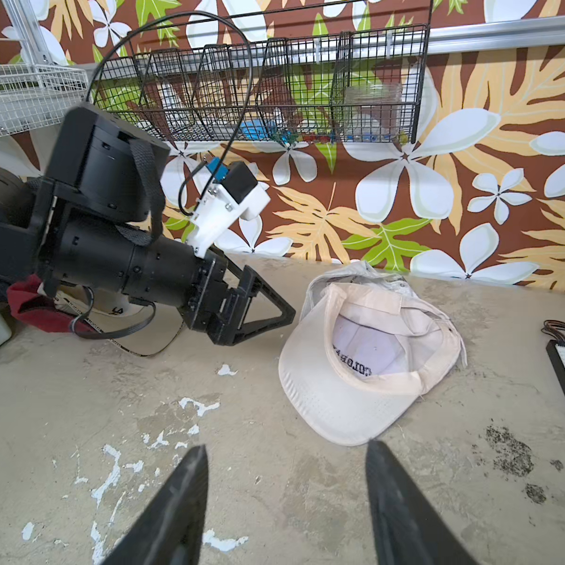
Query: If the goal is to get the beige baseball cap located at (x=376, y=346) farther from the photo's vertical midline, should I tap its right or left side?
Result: left
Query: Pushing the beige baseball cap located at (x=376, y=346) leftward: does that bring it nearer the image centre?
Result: yes
